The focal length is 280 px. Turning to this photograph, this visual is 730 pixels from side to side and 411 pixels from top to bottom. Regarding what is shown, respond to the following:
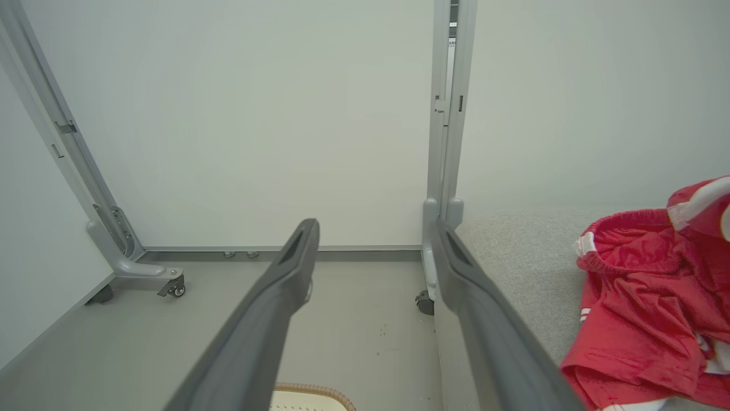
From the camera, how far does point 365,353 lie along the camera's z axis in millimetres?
632

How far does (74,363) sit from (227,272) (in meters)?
0.413

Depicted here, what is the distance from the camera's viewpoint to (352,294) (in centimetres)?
78.9

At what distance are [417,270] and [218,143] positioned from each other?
26.33 inches

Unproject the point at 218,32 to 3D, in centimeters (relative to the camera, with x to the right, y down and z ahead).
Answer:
(-32.3, -38.3, 61.1)

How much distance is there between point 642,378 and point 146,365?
887 mm

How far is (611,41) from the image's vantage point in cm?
55.6

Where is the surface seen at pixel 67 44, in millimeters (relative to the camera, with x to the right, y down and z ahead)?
(-721, -391, 636)

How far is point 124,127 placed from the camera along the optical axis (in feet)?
2.401

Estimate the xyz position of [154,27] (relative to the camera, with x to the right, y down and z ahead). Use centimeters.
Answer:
(-47.2, -40.1, 61.2)

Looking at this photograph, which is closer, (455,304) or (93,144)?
(455,304)

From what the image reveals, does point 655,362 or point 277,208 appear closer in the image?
point 655,362

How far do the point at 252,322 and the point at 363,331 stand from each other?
676mm

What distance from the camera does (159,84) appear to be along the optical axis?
674 millimetres

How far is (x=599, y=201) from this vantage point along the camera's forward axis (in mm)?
722

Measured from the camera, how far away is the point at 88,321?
768 millimetres

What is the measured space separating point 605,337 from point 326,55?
0.659 meters

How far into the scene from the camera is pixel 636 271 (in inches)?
9.31

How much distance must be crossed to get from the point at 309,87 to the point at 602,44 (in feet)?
2.091

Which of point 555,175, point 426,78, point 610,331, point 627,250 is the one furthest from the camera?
point 555,175

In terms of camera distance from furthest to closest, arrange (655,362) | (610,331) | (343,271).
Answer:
(343,271) > (610,331) > (655,362)

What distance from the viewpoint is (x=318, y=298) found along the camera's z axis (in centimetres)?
78.2
